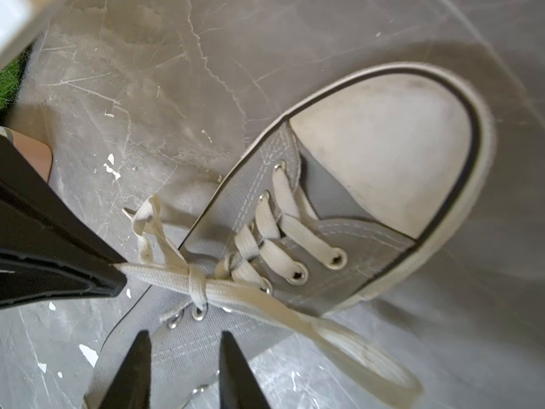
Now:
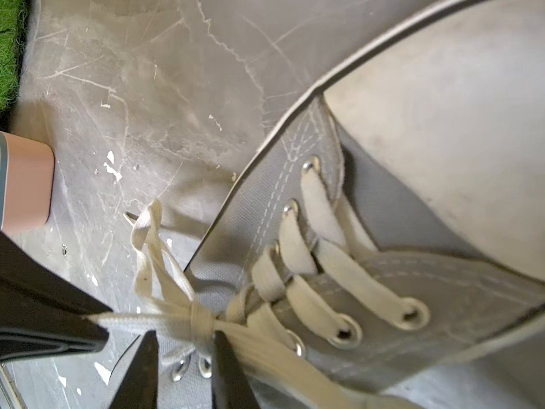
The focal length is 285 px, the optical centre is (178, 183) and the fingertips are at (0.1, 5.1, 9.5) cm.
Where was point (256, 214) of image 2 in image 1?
[238, 203]
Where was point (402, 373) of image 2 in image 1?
[332, 301]
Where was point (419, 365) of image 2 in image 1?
[342, 295]
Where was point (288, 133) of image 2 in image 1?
[264, 145]
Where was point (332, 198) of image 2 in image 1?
[293, 187]
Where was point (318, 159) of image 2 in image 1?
[284, 162]
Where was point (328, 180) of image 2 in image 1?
[290, 175]
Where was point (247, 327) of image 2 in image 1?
[231, 279]
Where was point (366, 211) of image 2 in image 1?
[312, 195]
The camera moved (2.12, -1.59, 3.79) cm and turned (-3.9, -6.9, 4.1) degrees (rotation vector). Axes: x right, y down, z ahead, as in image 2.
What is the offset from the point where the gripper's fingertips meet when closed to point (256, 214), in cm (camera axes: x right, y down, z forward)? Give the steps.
Same point in image 1: (238, 203)
Lens distortion: small
Without the rotation = (238, 203) rotated by (3.9, 6.9, -4.1) degrees = (275, 178)
Disparity in y = 178 - 214 = -36 px
Pixels from centre = 178 - 183 = -5 px
Depth = (focal length × move down - pixels from centre × move ahead) / disparity = (285 × (-1.59) - (-5) × 3.79) / (-36) = (-453.15 - (-18.95)) / (-36) = -434.2 / (-36) = 12.1 cm
Right of the camera = (x - centre x) × depth / focal length = (256 - 178) × 12.1 / 285 = 3.3 cm
Down from the camera = (y - centre y) × depth / focal length = (214 - 183) × 12.1 / 285 = 1.3 cm
Offset = (right, down, depth) - fingertips = (3.3, 1.3, 12.1) - (0.1, 5.1, 9.5) = (3.2, -3.8, 2.6) cm
Between the fingers? no
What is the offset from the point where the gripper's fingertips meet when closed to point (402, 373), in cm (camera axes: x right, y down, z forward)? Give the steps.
Same point in image 1: (332, 301)
Lens distortion: small
Without the rotation = (332, 301) rotated by (3.9, 6.9, -4.1) degrees = (383, 274)
Disparity in y = 274 - 373 = -99 px
Pixels from centre = 274 - 183 = 91 px
Depth = (focal length × move down - pixels from centre × move ahead) / disparity = (285 × (-1.59) - 91 × 3.79) / (-99) = (-453.15 - 344.89) / (-99) = -798.04 / (-99) = 8.1 cm
Right of the camera ≈ 6.4 cm
Down from the camera ≈ 5.0 cm
Offset = (right, down, depth) - fingertips = (6.4, 5.0, 8.1) - (0.1, 5.1, 9.5) = (6.3, -0.1, -1.4) cm
Between the fingers? no
